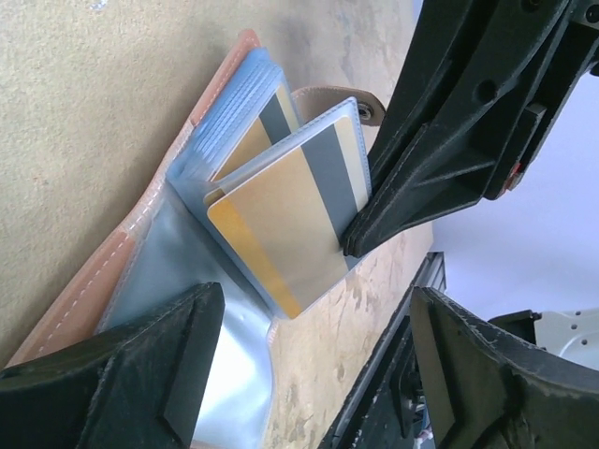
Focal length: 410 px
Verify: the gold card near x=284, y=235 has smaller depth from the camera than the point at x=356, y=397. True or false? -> True
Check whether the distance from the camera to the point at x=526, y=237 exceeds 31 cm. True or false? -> True
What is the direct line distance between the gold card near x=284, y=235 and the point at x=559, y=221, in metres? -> 0.644 m
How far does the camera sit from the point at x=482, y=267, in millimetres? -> 703 mm
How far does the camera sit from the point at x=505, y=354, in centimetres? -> 7.9 cm
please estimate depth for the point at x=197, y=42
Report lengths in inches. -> 6.8 in
